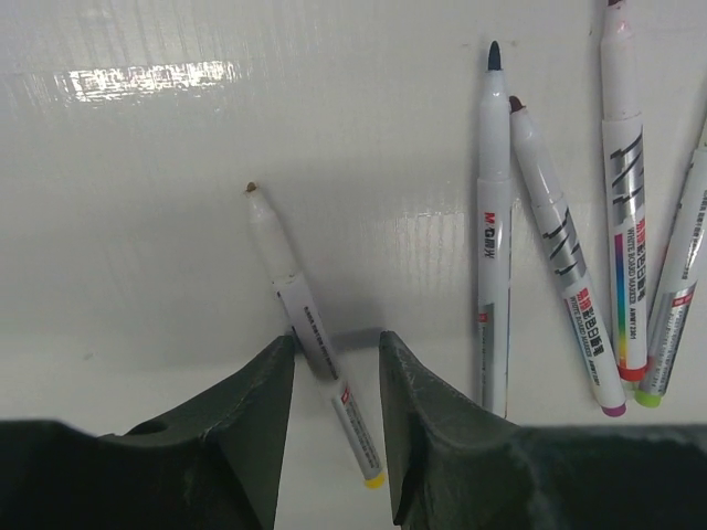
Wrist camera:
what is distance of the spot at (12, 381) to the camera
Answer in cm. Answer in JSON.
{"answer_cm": 14.5}

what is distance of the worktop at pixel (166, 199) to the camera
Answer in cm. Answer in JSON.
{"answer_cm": 12.3}

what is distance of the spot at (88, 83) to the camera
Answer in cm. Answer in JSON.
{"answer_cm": 10.8}

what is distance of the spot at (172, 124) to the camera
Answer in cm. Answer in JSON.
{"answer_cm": 11.4}

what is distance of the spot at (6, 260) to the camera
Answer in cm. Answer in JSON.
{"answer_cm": 12.7}

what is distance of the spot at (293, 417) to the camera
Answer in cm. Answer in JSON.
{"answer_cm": 16.4}

